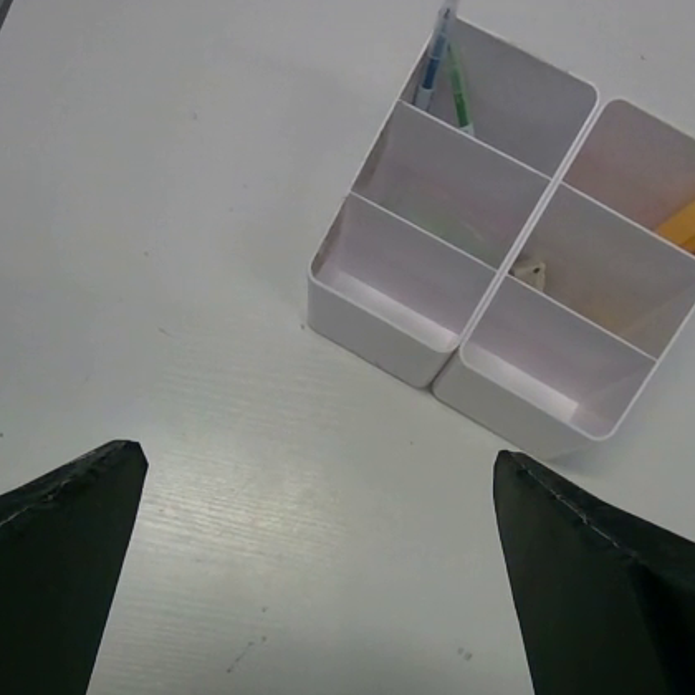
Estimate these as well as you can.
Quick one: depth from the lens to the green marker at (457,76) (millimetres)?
It's about 358 millimetres away.

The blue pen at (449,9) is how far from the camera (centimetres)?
It's about 32.2 centimetres away.

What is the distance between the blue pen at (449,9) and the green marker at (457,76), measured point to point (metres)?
My estimate is 0.041 metres.

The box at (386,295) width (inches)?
I'd say 7.6 inches.

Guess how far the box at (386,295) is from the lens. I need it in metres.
I'd estimate 0.431 metres.

